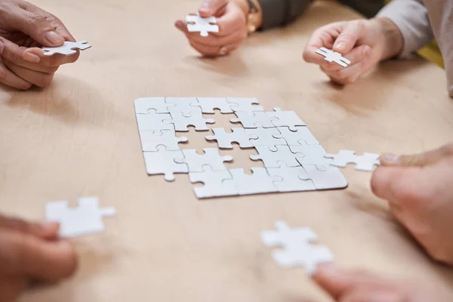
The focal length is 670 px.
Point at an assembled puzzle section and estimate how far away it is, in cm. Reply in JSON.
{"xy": [257, 134], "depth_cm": 58.9}
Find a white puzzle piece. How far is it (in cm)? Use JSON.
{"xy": [78, 217], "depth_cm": 47.0}
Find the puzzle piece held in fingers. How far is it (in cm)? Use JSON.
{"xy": [66, 48], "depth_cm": 60.9}
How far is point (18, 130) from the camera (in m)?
0.564
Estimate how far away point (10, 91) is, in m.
0.617
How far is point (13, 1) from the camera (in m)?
0.632
